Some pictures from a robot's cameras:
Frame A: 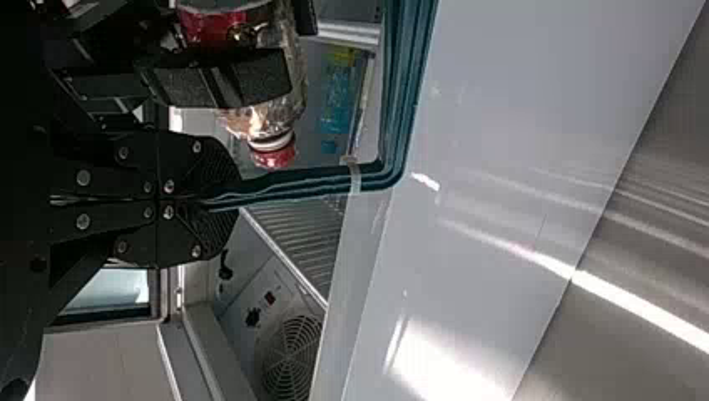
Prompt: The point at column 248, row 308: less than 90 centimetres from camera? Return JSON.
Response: {"estimate": true}

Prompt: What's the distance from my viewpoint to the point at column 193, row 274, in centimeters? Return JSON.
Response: {"estimate_cm": 59.0}

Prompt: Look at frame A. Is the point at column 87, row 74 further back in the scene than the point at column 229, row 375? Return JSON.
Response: {"estimate": false}

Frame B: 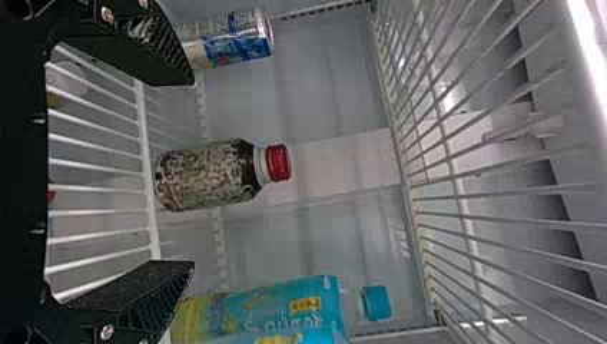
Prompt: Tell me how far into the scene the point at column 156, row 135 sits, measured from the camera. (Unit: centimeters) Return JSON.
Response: {"estimate_cm": 33.7}

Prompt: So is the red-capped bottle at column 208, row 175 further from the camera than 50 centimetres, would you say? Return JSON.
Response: {"estimate": false}

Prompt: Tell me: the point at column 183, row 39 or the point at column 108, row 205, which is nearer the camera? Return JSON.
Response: {"estimate": "point at column 183, row 39"}

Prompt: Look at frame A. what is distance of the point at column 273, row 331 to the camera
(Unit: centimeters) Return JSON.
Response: {"estimate_cm": 56.4}

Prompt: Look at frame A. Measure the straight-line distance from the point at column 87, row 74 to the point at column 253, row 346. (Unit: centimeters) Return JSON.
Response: {"estimate_cm": 46.8}

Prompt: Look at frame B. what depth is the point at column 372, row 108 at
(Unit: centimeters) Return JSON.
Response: {"estimate_cm": 47.5}

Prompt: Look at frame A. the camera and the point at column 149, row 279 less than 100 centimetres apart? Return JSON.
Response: {"estimate": true}

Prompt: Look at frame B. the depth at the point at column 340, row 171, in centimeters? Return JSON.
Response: {"estimate_cm": 45.4}

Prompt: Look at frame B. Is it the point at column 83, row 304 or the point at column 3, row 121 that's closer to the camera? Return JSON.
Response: {"estimate": "point at column 3, row 121"}

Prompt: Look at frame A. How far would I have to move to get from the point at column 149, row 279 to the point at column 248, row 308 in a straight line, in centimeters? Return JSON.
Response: {"estimate_cm": 16.4}

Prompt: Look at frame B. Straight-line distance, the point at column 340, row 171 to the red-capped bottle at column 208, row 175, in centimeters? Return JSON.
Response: {"estimate_cm": 21.5}

